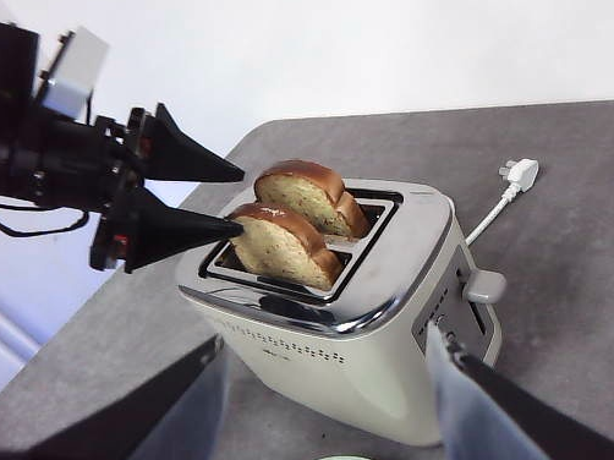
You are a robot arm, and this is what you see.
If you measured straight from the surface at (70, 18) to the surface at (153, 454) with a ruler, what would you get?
Best guess: 140.2 cm.
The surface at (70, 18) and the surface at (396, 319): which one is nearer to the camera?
Going with the surface at (396, 319).
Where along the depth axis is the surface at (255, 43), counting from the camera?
Its depth is about 101.0 cm.
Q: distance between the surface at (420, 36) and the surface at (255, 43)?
approx 33.5 cm
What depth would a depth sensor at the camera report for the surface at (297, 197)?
Its depth is about 47.0 cm.
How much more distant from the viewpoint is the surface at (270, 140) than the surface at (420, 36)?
Looks like 28.1 cm.
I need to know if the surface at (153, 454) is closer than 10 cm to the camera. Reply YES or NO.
YES
